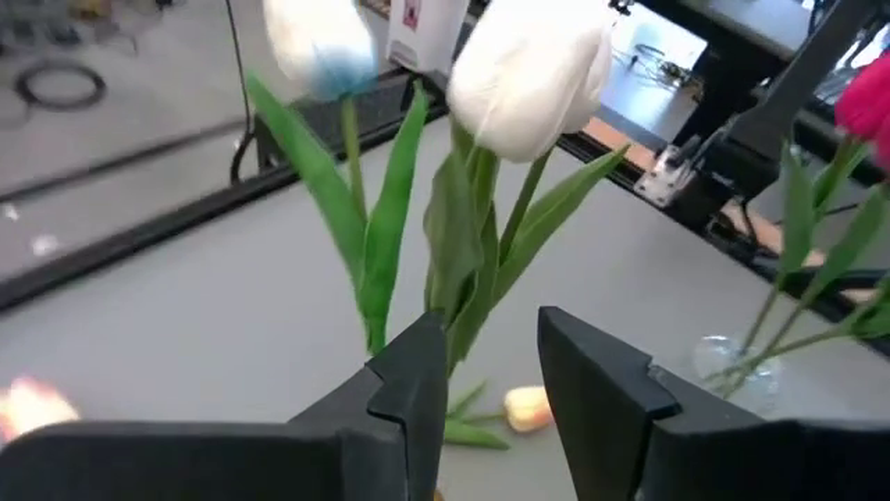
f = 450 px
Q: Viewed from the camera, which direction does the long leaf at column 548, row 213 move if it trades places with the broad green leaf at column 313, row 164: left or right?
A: left
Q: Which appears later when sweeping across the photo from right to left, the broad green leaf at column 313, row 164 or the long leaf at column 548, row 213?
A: the broad green leaf
